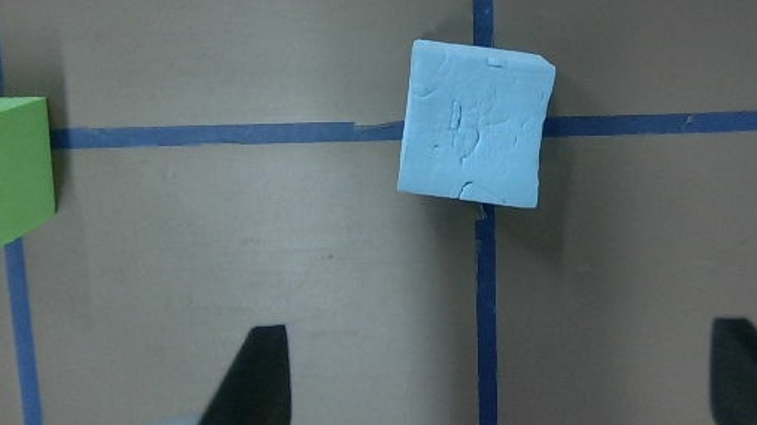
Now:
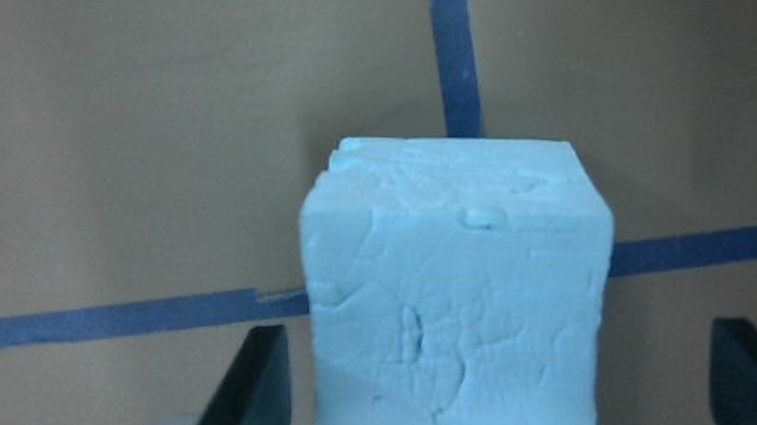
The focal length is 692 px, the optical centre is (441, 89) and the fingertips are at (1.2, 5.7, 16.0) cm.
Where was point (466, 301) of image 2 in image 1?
[483, 101]
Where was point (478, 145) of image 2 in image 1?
[490, 49]
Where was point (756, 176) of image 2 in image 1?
[639, 85]
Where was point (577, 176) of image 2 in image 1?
[541, 59]
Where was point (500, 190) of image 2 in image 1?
[504, 57]
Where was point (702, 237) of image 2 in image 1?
[608, 118]
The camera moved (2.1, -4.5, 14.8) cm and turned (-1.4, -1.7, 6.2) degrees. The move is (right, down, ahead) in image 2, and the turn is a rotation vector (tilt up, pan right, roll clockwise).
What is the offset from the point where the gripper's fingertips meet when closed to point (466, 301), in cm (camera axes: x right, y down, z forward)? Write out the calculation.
Same point in image 1: (483, 101)
Lens distortion: small
Without the rotation = (483, 101) rotated by (1.4, 1.7, -6.2) degrees = (504, 78)
Parallax in y = 78 - 301 = -223 px
Pixels from centre = 78 - 89 = -11 px
Depth = (focal length × move down - pixels from centre × move ahead) / parallax = (692 × (-4.5) - (-11) × 14.8) / (-223) = (-3114 - (-162.8)) / (-223) = -2951.2 / (-223) = 13.2 cm
Right of the camera = (x - centre x) × depth / focal length = (466 - 441) × 13.2 / 692 = 0.5 cm
Down from the camera = (y - centre y) × depth / focal length = (301 - 89) × 13.2 / 692 = 4.0 cm
Offset = (right, down, depth) - fingertips = (0.5, 4.0, 13.2) - (1.2, 5.7, 16.0) = (-0.7, -1.7, -2.8) cm
Would closing now pinch that exact spot? no
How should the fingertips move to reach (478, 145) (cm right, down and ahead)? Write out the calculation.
Same point in image 1: (490, 49)
Lens distortion: small
Without the rotation = (490, 49) rotated by (1.4, 1.7, -6.2) degrees = (505, 26)
Parallax in y = 26 - 145 = -119 px
Pixels from centre = 26 - 89 = -63 px
Depth = (focal length × move down - pixels from centre × move ahead) / parallax = (692 × (-4.5) - (-63) × 14.8) / (-119) = (-3114 - (-932.4)) / (-119) = -2181.6 / (-119) = 18.3 cm
Right of the camera = (x - centre x) × depth / focal length = (478 - 441) × 18.3 / 692 = 1.0 cm
Down from the camera = (y - centre y) × depth / focal length = (145 - 89) × 18.3 / 692 = 1.5 cm
Offset = (right, down, depth) - fingertips = (1.0, 1.5, 18.3) - (1.2, 5.7, 16.0) = (-0.2, -4.2, 2.3) cm
Would closing now pinch that exact spot? no
